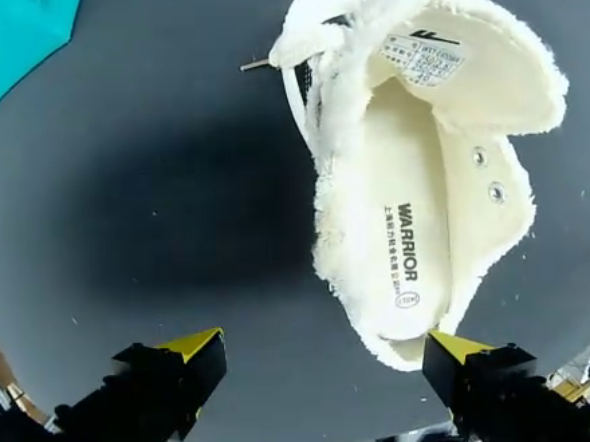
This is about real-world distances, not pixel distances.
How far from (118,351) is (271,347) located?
0.524 feet

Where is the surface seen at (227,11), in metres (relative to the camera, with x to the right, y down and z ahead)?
(-0.057, -0.163, 0.172)

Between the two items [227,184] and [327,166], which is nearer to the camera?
[327,166]

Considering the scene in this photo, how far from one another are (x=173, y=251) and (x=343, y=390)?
7.28 inches

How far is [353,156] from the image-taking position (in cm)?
9.2

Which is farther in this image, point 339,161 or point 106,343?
point 106,343

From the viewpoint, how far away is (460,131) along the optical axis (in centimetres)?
10.9

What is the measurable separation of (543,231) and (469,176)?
0.546ft

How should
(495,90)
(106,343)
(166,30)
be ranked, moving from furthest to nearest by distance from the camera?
1. (106,343)
2. (166,30)
3. (495,90)

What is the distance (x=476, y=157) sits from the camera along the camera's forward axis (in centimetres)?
10.7

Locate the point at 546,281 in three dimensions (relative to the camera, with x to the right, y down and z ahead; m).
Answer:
(0.249, 0.059, 0.196)

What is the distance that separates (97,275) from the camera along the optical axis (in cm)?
20.7

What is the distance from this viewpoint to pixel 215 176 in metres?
0.191

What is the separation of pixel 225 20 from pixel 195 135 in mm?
95

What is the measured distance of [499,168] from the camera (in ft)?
0.315

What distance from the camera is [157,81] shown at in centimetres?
18.1

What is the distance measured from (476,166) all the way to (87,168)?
27.5cm

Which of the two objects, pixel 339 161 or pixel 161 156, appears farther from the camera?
pixel 161 156

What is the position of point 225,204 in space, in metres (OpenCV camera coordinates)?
(-0.048, -0.012, 0.194)

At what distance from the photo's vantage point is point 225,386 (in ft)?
0.717

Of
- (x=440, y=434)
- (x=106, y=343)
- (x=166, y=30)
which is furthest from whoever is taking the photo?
(x=440, y=434)

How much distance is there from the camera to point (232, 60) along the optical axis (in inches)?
7.02

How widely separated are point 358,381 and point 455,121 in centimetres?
21.5
